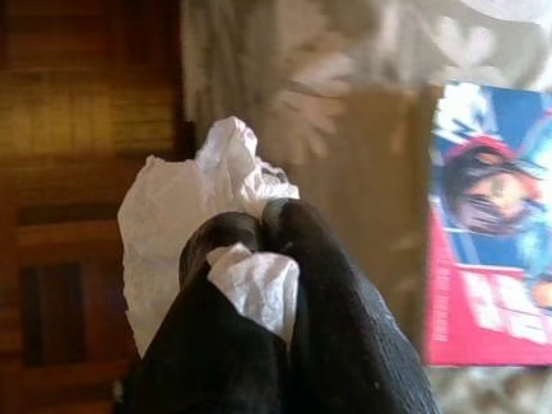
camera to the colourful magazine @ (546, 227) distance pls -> 11.8 in
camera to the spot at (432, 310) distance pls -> 11.2 in
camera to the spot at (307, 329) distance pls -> 2.4 in
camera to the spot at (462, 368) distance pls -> 11.4 in
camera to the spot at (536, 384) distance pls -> 12.0 in
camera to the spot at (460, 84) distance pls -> 11.3 in
